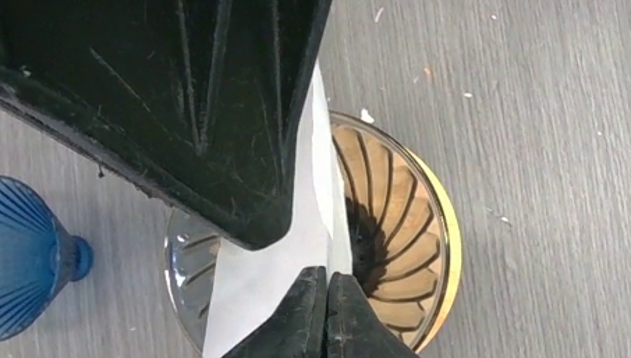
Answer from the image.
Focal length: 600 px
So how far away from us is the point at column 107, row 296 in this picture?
around 41.0 cm
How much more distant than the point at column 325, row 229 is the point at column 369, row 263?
around 11.4 cm
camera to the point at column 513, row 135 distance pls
around 35.4 cm
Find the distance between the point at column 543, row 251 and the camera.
around 34.1 cm
